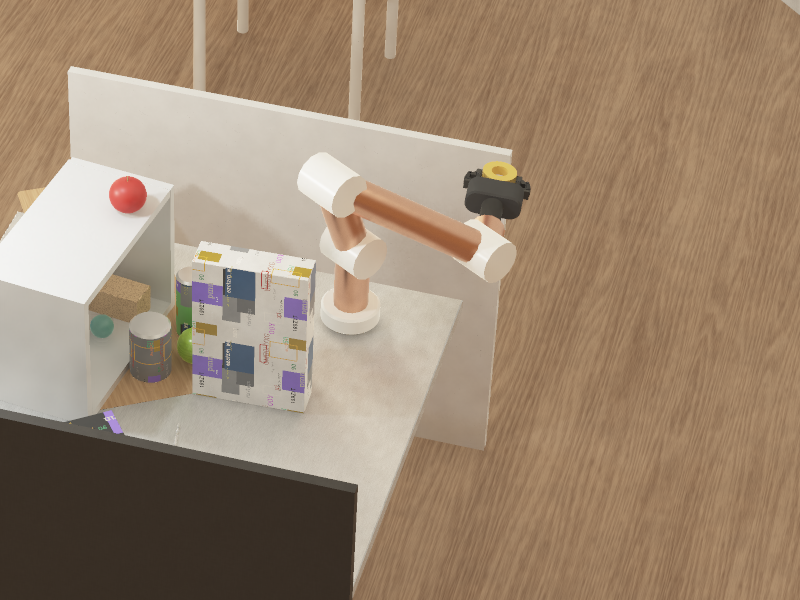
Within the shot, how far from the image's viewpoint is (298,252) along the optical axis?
219.53 inches

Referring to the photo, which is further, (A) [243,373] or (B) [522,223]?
(B) [522,223]

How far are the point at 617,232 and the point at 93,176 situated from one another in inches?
70.91

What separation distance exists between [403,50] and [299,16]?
295 mm

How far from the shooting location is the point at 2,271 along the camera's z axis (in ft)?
15.393

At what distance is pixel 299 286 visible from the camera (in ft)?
15.358

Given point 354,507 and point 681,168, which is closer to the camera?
point 354,507

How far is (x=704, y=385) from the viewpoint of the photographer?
597.4cm

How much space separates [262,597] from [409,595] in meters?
0.965

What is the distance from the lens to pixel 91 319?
16.427ft

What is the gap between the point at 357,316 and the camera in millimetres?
5019

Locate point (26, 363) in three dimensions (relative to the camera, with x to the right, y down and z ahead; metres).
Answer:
(-0.644, 0.109, 4.772)

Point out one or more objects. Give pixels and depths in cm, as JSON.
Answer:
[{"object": "ball", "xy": [102, 326], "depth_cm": 493.9}]

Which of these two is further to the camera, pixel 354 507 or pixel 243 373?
pixel 243 373

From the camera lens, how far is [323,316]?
5.041 meters

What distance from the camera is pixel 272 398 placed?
4.854m

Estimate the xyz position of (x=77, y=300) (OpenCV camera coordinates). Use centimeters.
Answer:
(-54.0, 0.1, 464.1)

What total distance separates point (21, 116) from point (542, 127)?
4.099 ft
